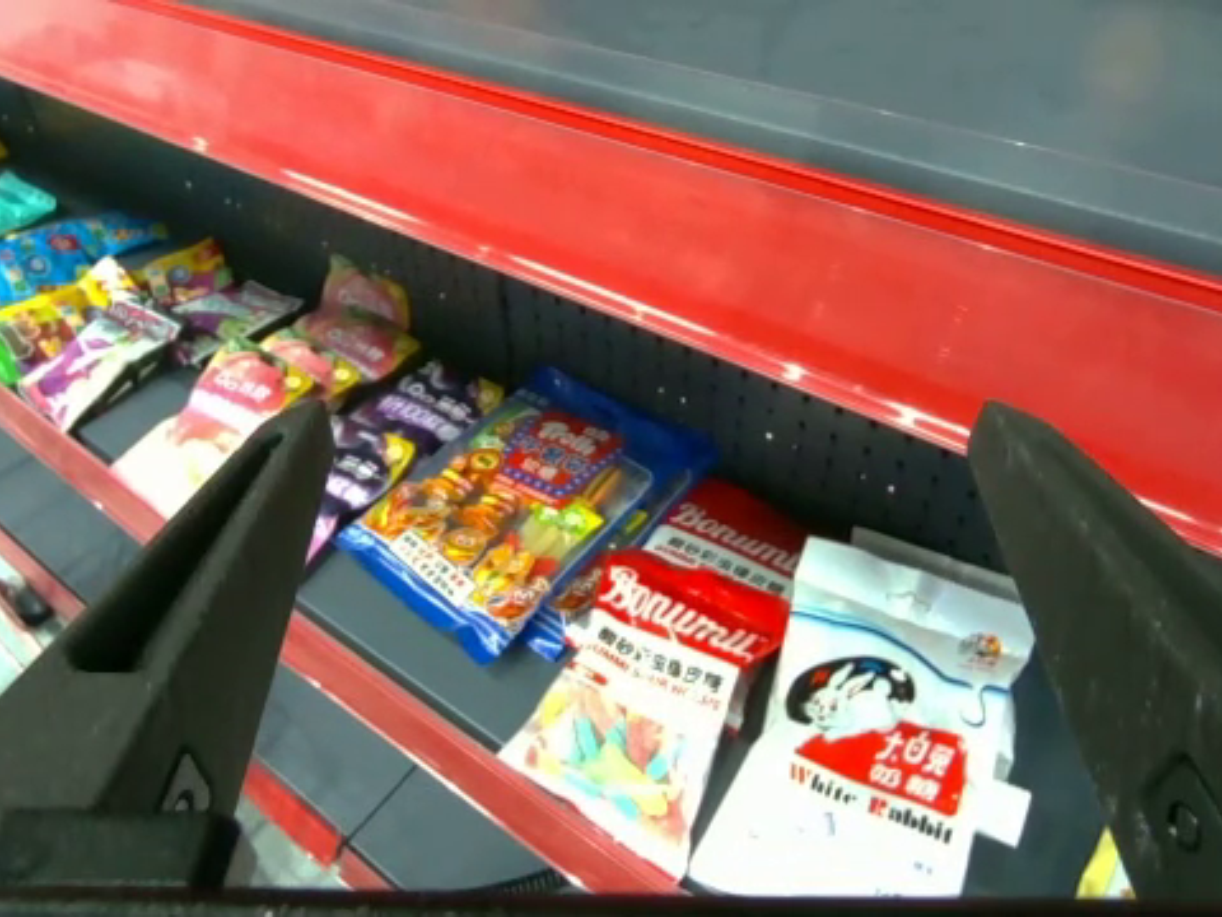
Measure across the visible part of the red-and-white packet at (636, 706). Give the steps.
Physical size ≈ 16.3 cm
Opposite edges: (591, 816), (692, 571)
Apparent size = sqrt((692 - 591)^2 + (816 - 571)^2) = 265 px
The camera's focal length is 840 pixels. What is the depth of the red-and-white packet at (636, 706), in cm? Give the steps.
Depth = focal length * physical size / apparent size = 840 * 16.3 / 265 = 51.7 cm
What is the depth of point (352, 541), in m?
0.61
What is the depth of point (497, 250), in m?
0.20
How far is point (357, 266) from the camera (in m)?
0.85
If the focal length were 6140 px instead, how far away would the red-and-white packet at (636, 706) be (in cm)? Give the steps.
Depth = focal length * physical size / apparent size = 6140 * 16.3 / 265 = 377.7 cm
